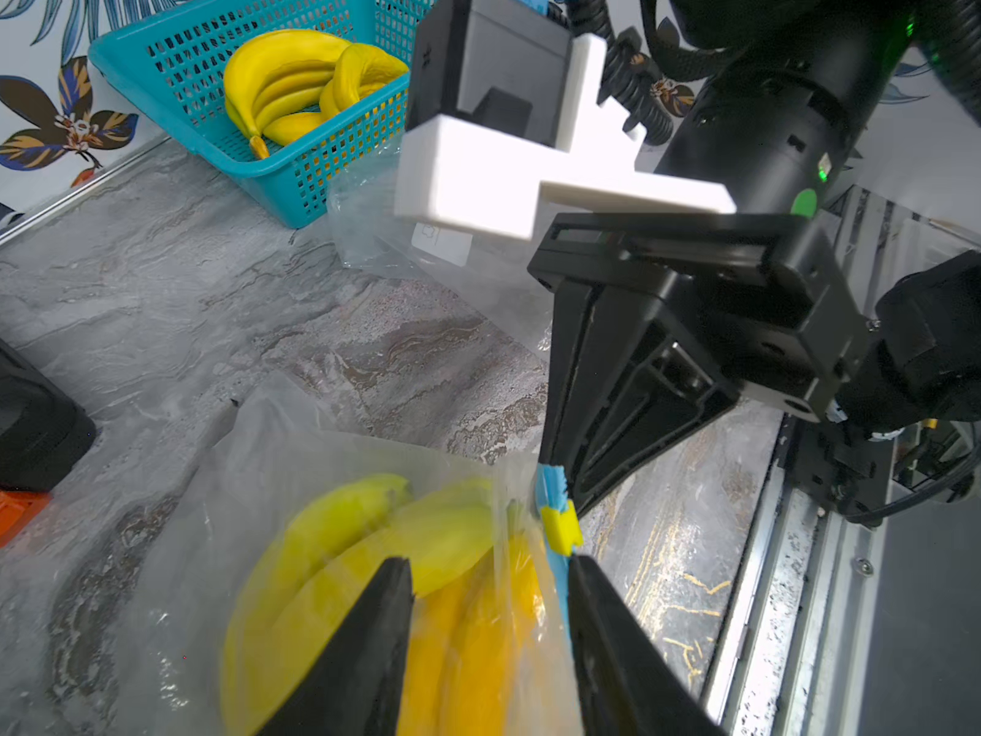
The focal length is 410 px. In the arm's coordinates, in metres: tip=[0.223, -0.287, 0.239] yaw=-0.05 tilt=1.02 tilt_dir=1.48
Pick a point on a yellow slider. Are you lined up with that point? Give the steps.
Yellow slider: pixel (560, 526)
Spot straight below the gripper: (470, 604)
Offset right in the image ≈ 0.023 m
Offset up in the image ≈ 0.016 m
Image right, in the arm's axes = (cos(yaw), sin(yaw)) = (cos(-0.05), sin(-0.05)) = (0.999, -0.050)
Image up, in the arm's axes = (-sin(yaw), cos(yaw)) = (0.050, 0.999)
Move = offset right × image right + offset up × image up = 0.023 × (0.999, -0.050) + 0.016 × (0.050, 0.999) = (0.024, 0.015) m
Target = tip + move = (0.223, -0.287) + (0.024, 0.015) = (0.247, -0.272) m
Length of the move = √(0.024² + 0.015²) = 0.028 m
Lined up (within 0.02 m)? 0.028 ≥ 0.02, so no
